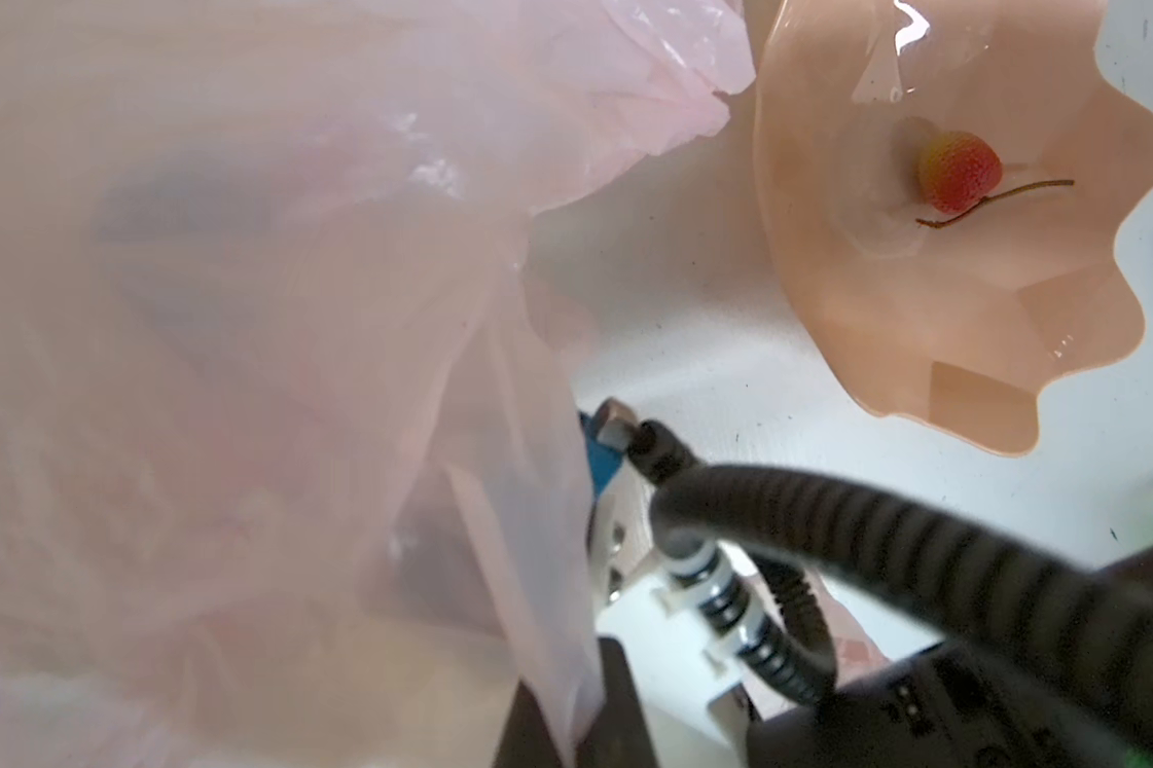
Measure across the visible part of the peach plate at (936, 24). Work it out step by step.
True size ≈ 20.9 cm
Edge pixels: (766, 231), (1137, 103)
Size in the image = √((1137 - 766)² + (231 - 103)²) = 392 px
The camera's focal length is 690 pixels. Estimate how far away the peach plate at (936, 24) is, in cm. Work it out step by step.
Distance from the camera = focal length · true size / size in the image = 690 · 20.9 / 392 = 36.8 cm
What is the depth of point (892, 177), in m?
0.369
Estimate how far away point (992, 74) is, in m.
0.384
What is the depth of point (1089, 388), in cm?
42.1
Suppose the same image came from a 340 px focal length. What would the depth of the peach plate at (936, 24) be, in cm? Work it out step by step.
Distance from the camera = focal length · true size / size in the image = 340 · 20.9 / 392 = 18.1 cm
